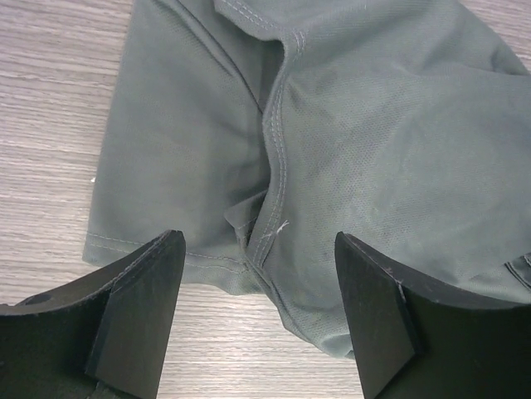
The grey t-shirt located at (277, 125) lies ahead of the gripper tips, along the gripper axis, by 2.8 inches.
The side offset from the fingertips to the grey t-shirt works out to 0.4 inches to the right.
